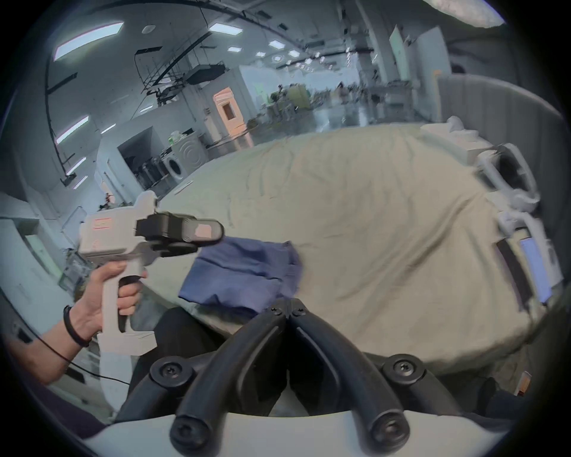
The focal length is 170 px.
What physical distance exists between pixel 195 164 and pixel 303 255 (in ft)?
9.377

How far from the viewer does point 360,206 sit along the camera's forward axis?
327 millimetres

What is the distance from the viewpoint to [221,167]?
0.924 meters

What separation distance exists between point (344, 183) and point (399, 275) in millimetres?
264

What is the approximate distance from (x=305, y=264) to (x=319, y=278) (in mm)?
38

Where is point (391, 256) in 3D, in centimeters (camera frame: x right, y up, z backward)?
(16.7, -4.4, -23.3)

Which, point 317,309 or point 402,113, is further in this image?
point 402,113

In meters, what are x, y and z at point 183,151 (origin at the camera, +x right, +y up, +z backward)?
(-1.634, 1.238, -2.215)

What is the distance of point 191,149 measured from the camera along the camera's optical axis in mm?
2309

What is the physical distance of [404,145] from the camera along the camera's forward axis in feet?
1.423

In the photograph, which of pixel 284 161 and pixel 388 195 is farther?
pixel 284 161

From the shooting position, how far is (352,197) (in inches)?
13.87

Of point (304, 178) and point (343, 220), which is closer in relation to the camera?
point (343, 220)

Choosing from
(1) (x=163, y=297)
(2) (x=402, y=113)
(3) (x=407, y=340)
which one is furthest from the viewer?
(2) (x=402, y=113)

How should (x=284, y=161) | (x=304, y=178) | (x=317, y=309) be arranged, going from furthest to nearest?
(x=284, y=161) → (x=304, y=178) → (x=317, y=309)

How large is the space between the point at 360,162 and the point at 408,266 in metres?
0.340

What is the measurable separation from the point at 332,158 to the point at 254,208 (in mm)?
296

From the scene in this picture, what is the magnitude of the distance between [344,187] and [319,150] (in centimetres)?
27.9

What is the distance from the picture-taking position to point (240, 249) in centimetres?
32.1

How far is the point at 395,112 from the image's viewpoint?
222.8 centimetres

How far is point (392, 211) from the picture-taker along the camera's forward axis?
28.7cm

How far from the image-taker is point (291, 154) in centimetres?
64.4

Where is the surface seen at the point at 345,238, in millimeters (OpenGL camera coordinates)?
(106, -17, -289)
